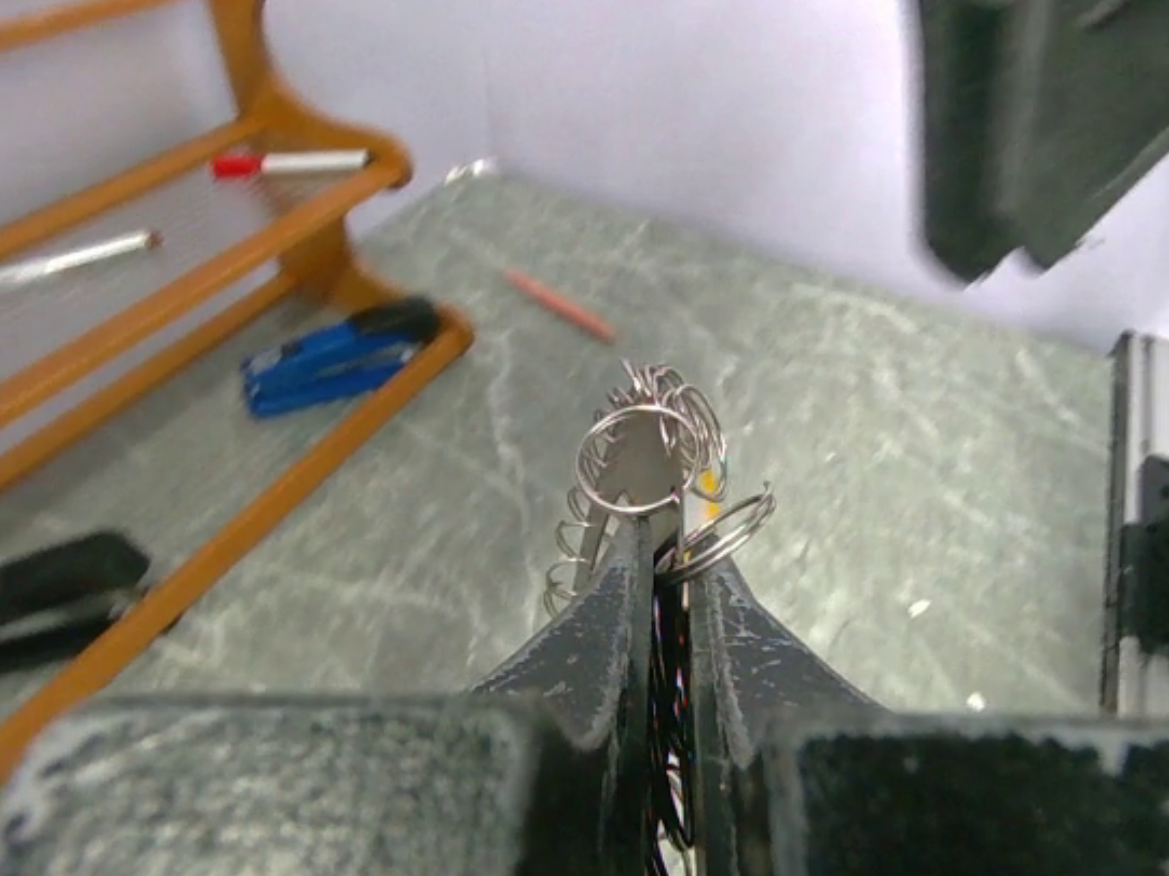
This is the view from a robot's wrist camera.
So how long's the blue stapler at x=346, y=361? 0.152 m
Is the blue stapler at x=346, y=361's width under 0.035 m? nope
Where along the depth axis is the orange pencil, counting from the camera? 0.767 m
